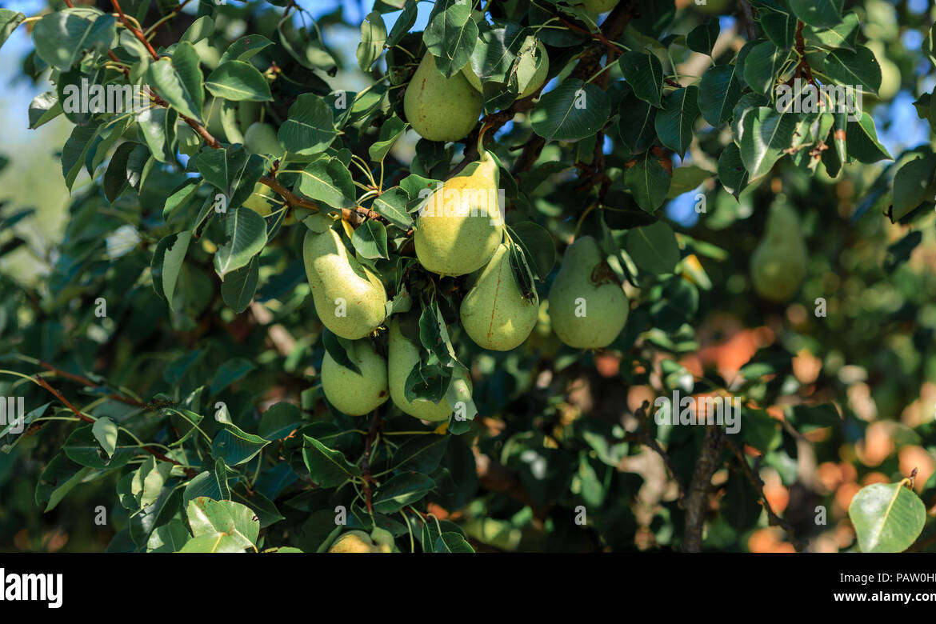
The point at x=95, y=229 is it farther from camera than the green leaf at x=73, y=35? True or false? true
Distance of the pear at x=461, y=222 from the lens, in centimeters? about 115.1cm
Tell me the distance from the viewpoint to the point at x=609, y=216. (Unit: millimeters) about 1407mm
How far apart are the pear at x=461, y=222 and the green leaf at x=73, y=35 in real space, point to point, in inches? about 13.3in
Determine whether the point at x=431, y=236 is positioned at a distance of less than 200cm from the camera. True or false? true
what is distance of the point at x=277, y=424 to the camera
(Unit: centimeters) about 134.8cm
